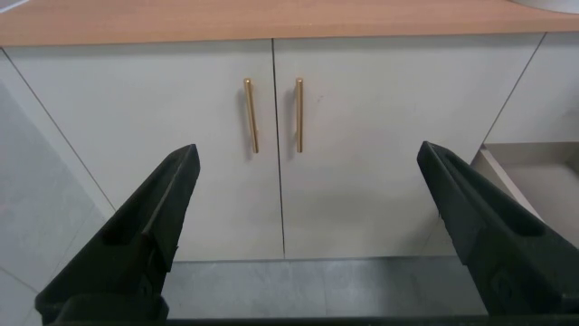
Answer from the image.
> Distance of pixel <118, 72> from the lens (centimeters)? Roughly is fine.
~42 cm
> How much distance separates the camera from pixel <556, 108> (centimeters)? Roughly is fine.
~49 cm
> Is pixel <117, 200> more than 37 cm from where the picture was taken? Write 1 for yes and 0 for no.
1
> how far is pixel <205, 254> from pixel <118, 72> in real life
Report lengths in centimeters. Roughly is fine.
~54 cm
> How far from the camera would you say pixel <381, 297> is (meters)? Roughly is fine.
~0.86 m
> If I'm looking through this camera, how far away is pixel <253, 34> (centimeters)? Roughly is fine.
~38 cm
